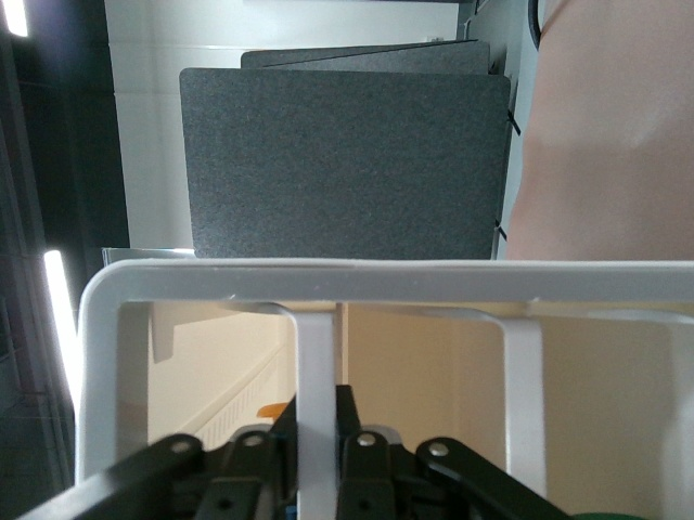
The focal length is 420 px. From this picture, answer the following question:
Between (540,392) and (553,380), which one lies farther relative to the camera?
(553,380)

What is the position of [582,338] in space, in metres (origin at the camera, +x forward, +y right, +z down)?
(0.181, 0.101, 0.032)

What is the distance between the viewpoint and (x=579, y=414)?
18.6 centimetres

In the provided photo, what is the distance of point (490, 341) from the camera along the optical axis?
146 millimetres

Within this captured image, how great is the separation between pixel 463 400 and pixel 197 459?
0.166m

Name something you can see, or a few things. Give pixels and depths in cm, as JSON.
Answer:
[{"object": "shallow white drawer", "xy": [318, 379], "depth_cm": 12.9}]

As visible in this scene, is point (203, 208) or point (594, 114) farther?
point (203, 208)

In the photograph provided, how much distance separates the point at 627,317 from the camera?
144mm

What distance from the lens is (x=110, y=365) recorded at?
4.94 inches

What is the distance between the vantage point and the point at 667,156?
0.282m

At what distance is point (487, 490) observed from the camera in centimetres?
9.6

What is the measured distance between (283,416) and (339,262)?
0.054 metres

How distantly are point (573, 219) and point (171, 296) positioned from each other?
38.7 centimetres

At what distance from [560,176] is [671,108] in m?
0.149

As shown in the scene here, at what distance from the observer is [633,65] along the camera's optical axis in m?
0.319

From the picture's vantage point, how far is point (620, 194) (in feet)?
1.079

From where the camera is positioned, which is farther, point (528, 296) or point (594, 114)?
point (594, 114)

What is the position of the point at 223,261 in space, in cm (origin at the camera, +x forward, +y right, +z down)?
(12.9, -3.9, -0.1)
